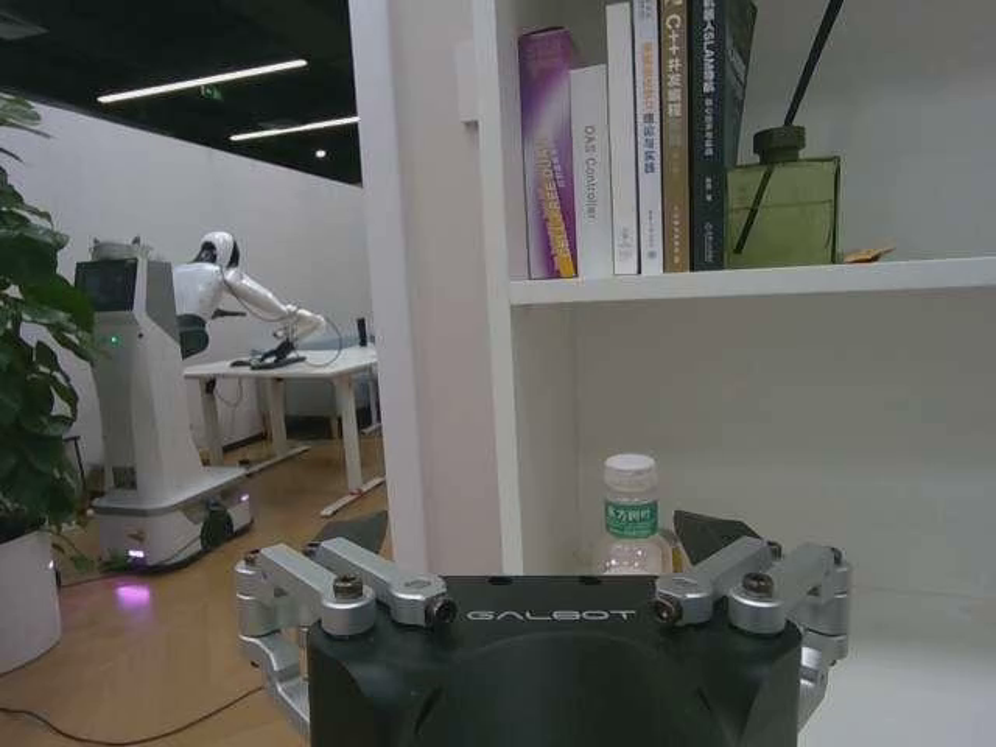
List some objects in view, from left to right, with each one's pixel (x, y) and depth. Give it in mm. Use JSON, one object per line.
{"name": "green potted plant", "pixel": [41, 313], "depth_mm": 1744}
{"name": "white robot", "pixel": [161, 508], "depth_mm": 2392}
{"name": "white table", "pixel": [341, 371], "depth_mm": 3088}
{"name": "purple box", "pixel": [545, 56], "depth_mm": 497}
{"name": "book", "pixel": [589, 84], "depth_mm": 489}
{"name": "book", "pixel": [620, 30], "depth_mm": 471}
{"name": "clear plastic bottle", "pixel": [632, 542], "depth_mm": 464}
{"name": "book", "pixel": [646, 25], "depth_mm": 465}
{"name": "book", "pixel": [673, 223], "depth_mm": 481}
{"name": "book", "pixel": [721, 31], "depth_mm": 454}
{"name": "green glass diffuser bottle", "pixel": [783, 209], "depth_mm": 512}
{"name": "white table", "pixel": [918, 669], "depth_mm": 519}

